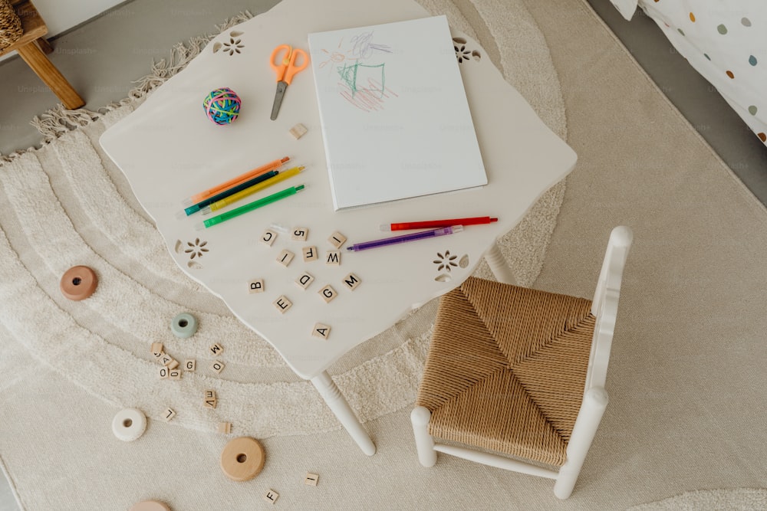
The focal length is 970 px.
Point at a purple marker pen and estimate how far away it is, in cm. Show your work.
Position in the image: (406, 237)
Edges: (346, 248), (462, 227)
Size in pixels = √((462 - 346)² + (248 - 227)²) = 118 px
Real size ≈ 14.4 cm
Depth = focal length · real size / size in pixels = 970 · 14.4 / 118 = 118.4 cm
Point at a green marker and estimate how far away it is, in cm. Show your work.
Position in the image: (249, 207)
Edges: (195, 227), (303, 186)
Size in pixels = √((303 - 195)² + (227 - 186)²) = 116 px
Real size ≈ 14.3 cm
Depth = focal length · real size / size in pixels = 970 · 14.3 / 116 = 119.6 cm
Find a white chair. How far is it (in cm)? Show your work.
Position in the image: (521, 374)
Edges: (431, 466), (631, 234)
Size in pixels = √((631 - 431)² + (466 - 234)²) = 306 px
Real size ≈ 40.7 cm
Depth = focal length · real size / size in pixels = 970 · 40.7 / 306 = 129.0 cm
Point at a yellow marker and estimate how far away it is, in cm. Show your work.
Position in the image: (251, 190)
Edges: (202, 212), (304, 167)
Size in pixels = √((304 - 202)² + (212 - 167)²) = 111 px
Real size ≈ 14.1 cm
Depth = focal length · real size / size in pixels = 970 · 14.1 / 111 = 123.2 cm
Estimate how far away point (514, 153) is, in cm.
122.1
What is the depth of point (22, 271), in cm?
168.8
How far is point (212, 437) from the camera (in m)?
1.550
